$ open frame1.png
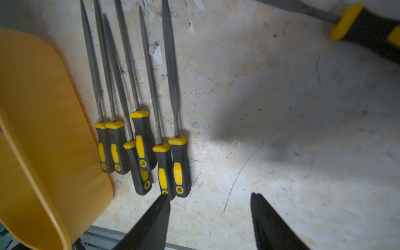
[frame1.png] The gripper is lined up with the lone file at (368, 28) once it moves 8.1 cm to the right and 9.7 cm up.
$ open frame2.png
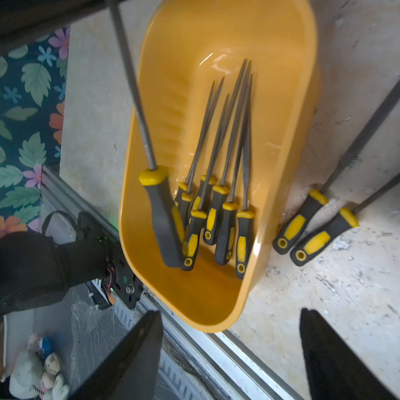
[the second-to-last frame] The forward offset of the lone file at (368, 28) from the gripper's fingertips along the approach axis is 2.6 cm.
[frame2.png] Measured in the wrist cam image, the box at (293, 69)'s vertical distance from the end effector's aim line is 9.3 cm up.
